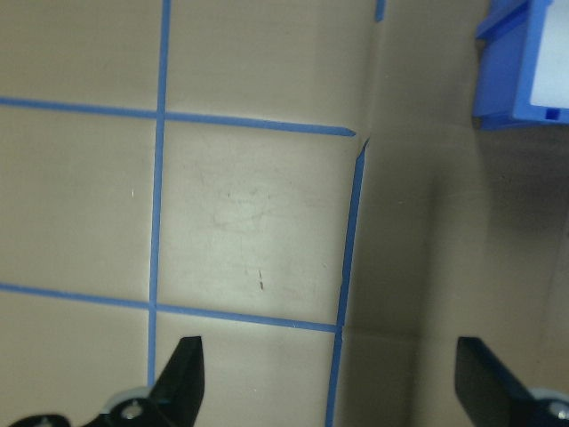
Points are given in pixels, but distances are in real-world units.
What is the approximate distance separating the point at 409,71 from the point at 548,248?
256 millimetres

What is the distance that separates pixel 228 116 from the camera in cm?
48.4

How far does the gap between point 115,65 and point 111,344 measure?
356mm

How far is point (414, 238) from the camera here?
484 mm

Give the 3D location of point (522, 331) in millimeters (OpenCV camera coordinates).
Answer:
(277, 139, 487)

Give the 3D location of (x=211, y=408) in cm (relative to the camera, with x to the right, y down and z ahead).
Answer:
(-10.2, 25.8, 54.5)

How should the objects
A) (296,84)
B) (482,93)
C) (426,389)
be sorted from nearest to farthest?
(482,93) < (296,84) < (426,389)

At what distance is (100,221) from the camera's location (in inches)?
20.51

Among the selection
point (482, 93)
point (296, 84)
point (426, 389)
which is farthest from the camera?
point (426, 389)

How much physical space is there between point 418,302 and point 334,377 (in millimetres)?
143

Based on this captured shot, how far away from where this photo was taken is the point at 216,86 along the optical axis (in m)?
0.48

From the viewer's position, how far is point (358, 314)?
50.5 centimetres

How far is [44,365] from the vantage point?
562mm

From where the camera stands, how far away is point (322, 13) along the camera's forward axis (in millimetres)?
456

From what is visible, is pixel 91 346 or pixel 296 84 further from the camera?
pixel 91 346

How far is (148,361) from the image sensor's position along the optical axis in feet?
1.79

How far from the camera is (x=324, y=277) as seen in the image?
1.647 feet

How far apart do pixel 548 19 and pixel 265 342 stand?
1.585 feet

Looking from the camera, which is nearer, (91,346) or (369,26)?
(369,26)

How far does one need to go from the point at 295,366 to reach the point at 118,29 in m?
0.46

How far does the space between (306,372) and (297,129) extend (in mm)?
303

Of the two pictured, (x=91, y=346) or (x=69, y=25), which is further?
(x=91, y=346)

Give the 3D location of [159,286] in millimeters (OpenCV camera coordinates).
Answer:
(-165, 92, 526)
